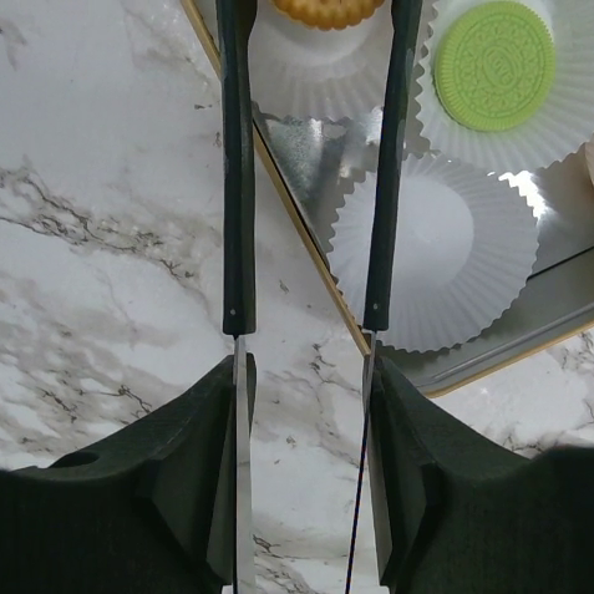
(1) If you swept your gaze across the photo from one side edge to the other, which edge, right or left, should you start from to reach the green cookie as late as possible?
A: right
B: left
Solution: B
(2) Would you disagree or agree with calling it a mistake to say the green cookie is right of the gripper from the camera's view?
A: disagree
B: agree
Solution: A
